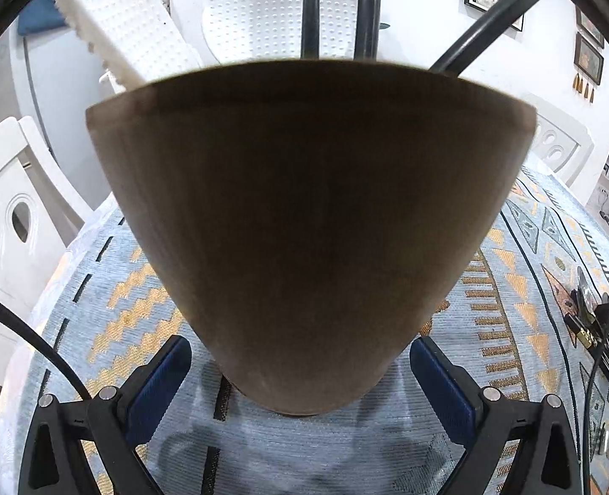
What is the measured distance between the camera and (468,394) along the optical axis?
64mm

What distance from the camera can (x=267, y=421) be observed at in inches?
3.90

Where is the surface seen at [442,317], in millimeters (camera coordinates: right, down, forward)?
(83, 40, 136)

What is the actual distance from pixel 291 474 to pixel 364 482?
3.2 cm

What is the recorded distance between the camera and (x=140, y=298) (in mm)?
147

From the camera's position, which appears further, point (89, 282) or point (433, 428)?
point (89, 282)

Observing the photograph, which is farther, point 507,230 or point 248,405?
point 507,230

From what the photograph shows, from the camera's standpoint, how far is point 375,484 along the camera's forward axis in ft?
0.24

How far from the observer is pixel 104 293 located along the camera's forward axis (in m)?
0.15

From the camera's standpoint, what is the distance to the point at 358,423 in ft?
0.32

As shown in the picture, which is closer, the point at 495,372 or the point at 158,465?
the point at 158,465

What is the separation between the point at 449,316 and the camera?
136 mm

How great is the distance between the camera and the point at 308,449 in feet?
0.29

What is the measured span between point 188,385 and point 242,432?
0.04m

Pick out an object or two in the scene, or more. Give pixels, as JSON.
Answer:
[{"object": "wooden holder", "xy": [310, 233]}]

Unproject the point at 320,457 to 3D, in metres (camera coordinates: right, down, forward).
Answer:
(0.008, 0.090, 0.086)

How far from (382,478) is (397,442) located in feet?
0.06
